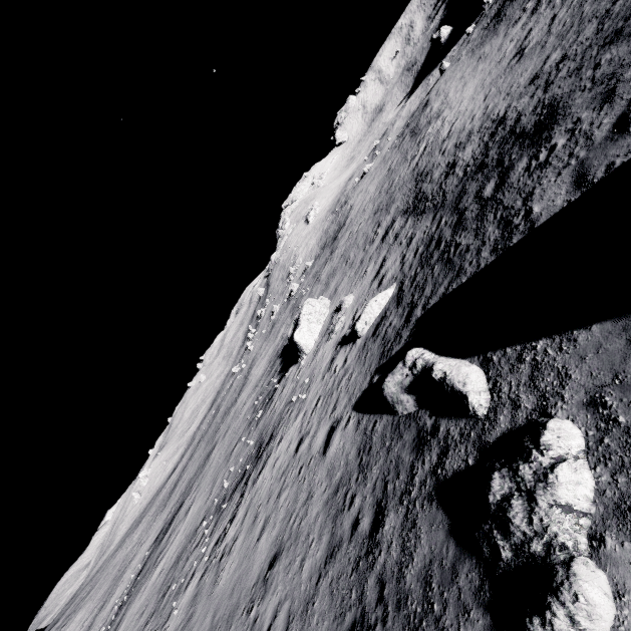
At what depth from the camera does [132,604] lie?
90.5ft

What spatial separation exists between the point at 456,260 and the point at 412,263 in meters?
4.36

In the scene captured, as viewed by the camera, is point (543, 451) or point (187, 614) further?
point (187, 614)

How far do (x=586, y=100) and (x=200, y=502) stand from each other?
114 feet

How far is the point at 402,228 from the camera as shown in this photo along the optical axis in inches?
858

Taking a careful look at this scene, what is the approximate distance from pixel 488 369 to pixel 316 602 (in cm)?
725

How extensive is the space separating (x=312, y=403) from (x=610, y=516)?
1424 cm

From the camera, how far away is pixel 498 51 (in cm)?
2631

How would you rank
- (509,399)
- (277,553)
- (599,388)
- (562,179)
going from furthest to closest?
1. (277,553)
2. (562,179)
3. (509,399)
4. (599,388)

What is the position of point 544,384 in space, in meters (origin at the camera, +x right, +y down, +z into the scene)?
(4.02, 1.22, 5.63)

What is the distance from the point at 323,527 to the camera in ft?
32.4

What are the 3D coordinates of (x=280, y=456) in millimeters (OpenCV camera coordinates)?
(-1853, 7478, 17008)

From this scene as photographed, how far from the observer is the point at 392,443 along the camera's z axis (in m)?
8.97

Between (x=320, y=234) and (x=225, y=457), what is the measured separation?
195 feet

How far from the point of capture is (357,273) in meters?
26.6

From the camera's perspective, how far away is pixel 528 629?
390 centimetres

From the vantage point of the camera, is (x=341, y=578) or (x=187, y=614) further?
(x=187, y=614)

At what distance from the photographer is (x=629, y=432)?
411cm

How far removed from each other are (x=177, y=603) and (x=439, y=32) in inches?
3681

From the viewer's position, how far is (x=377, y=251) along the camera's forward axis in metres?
24.5

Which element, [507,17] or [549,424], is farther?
[507,17]

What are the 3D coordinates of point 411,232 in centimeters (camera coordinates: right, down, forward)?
(577, -499, 1918)

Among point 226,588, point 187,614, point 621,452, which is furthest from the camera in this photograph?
point 187,614
